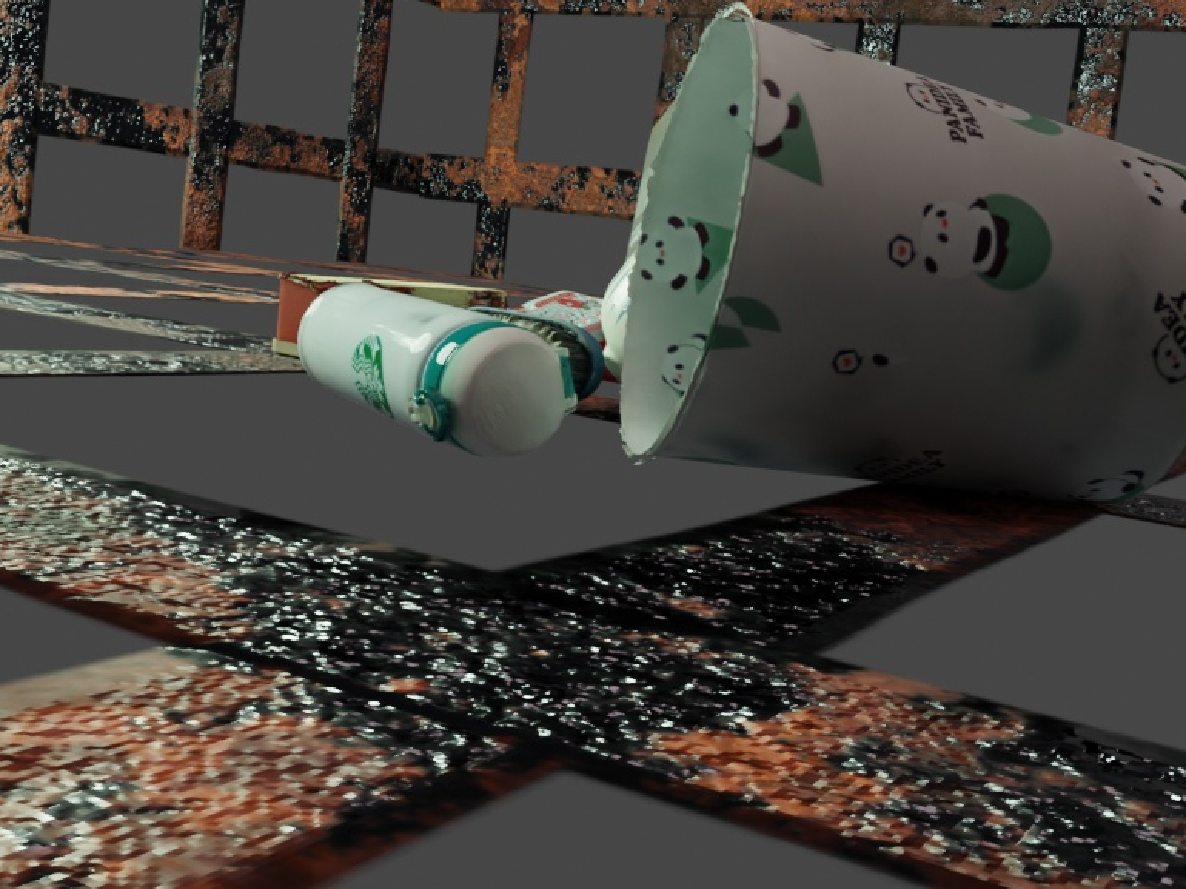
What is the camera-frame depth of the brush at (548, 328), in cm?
92.5
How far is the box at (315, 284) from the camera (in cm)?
105.8
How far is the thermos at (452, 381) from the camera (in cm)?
71.1
